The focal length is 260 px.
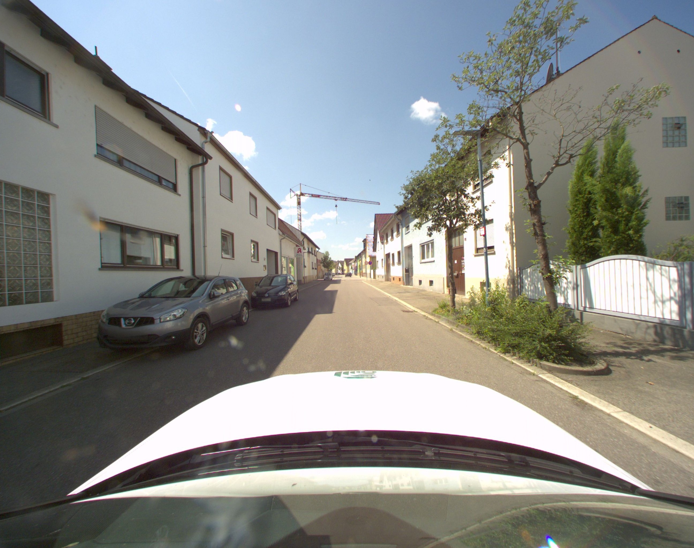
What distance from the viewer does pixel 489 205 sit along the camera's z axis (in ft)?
28.2

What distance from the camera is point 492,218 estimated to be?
10.1 m

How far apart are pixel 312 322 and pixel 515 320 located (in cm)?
542

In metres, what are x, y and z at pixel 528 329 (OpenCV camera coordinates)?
(2.97, 0.95, 4.36)

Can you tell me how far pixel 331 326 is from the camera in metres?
7.38

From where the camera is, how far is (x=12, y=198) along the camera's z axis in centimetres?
491

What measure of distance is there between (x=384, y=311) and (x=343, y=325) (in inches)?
117

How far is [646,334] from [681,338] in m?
0.52

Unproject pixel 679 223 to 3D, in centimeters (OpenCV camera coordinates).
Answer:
(1079, -160, 857)

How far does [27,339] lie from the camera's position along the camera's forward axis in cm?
510

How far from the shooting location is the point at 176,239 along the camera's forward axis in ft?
31.6

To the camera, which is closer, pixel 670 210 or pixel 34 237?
pixel 34 237

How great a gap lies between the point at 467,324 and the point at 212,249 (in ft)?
34.9

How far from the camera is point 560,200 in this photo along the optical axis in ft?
28.5

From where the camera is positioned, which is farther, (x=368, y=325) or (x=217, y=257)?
(x=217, y=257)

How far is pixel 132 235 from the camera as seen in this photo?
33.5ft

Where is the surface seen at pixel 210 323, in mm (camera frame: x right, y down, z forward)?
(-3303, 1187, 6068)

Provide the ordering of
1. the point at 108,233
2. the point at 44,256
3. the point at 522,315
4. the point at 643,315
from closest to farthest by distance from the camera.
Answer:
the point at 522,315 < the point at 643,315 < the point at 44,256 < the point at 108,233

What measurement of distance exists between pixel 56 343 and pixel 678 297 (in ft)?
39.5

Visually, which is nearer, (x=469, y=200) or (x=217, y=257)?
(x=469, y=200)

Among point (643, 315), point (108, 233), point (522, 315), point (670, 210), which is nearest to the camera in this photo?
point (522, 315)

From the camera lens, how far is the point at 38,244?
208 inches

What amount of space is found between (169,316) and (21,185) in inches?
146
